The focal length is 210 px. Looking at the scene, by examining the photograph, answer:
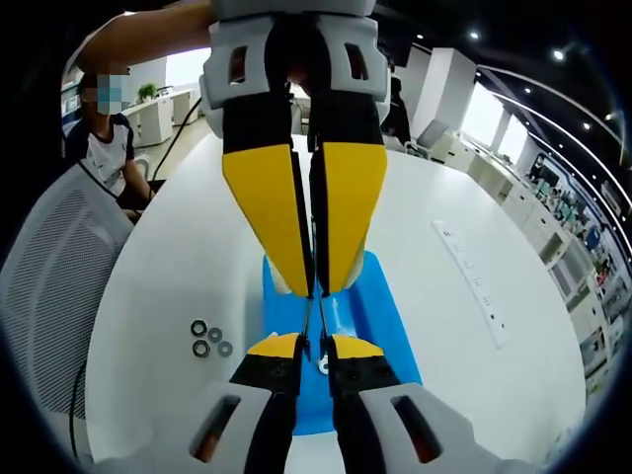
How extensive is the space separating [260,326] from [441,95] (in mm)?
4353

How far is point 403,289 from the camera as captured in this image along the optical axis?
0.868 ft

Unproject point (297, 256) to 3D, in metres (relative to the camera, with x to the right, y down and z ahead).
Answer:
(-0.006, 0.005, 0.063)

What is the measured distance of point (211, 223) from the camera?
0.950 ft

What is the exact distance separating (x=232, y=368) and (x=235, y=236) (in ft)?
0.590

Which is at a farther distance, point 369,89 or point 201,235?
point 201,235

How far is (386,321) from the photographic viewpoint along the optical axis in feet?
0.617

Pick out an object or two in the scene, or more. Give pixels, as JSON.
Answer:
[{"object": "person", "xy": [104, 148]}]

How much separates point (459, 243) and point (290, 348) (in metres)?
0.426

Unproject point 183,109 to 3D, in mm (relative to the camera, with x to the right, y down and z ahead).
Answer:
(-2404, -2359, 2586)

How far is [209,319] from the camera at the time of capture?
19.0cm

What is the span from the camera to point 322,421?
0.134 meters

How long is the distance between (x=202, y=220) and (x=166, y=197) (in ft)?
0.398

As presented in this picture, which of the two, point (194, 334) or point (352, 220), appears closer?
point (352, 220)

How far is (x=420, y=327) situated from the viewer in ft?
0.739

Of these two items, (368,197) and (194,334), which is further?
(194,334)

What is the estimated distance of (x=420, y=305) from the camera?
0.817 ft

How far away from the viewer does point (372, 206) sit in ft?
0.208
